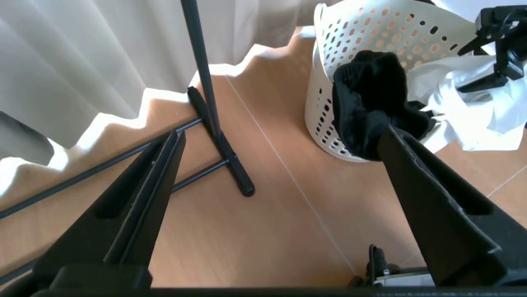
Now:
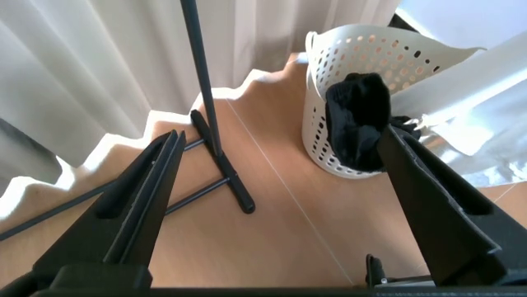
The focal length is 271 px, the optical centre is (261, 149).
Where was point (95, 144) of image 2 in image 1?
[88, 124]
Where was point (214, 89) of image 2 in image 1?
[213, 66]
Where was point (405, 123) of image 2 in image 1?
[421, 110]
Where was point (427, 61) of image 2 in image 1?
[444, 38]
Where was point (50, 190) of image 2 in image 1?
[43, 170]
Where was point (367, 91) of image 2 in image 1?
[380, 72]
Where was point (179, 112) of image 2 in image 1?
[176, 90]
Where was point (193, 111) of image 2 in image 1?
[190, 88]
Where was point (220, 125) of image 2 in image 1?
[219, 104]
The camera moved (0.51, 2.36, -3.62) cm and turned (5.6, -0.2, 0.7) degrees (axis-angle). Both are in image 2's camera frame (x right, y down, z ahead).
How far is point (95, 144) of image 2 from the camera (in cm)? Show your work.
In image 1: (88, 124)
Lens distortion: small
Corrected for the turn = (88, 124) rotated by (-5.6, 0.2, -0.7) degrees = (90, 153)
Disparity in y = 153 - 144 = 9 px, too small to triangulate
Estimated depth ≈ 83.4 cm
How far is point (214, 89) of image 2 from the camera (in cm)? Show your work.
In image 1: (213, 66)
Lens distortion: small
Corrected for the turn = (213, 66) rotated by (-5.6, 0.2, -0.7) degrees = (214, 95)
Disparity in y = 95 - 89 = 6 px, too small to triangulate
Estimated depth ≈ 98.7 cm
